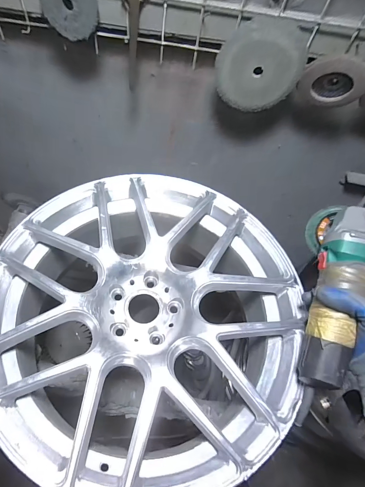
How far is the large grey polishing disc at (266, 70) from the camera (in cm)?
43.2
